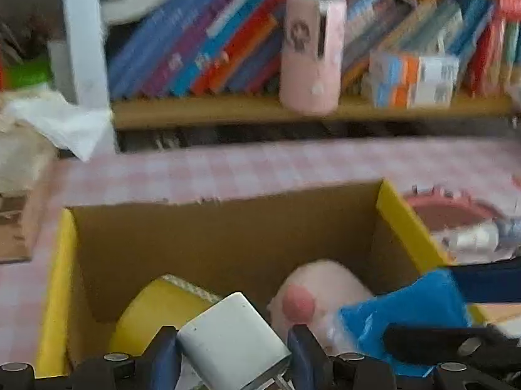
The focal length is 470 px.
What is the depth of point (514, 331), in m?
0.368
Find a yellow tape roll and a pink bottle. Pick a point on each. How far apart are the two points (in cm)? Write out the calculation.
Yellow tape roll: pixel (162, 312), depth ≈ 28.4 cm
Pink bottle: pixel (312, 55), depth ≈ 58.8 cm
Offset across the image ≈ 31.4 cm
Depth offset = 58.8 - 28.4 = 30.4 cm
Distance = √(offset across the image² + depth offset²) = √(31.4² + 30.4²) = 43.7 cm
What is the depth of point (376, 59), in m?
0.648
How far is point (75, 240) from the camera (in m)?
0.313
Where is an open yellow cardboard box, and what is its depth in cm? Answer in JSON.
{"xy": [56, 293], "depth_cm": 24.8}
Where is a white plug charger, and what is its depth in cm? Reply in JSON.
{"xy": [234, 350], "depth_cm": 13.9}
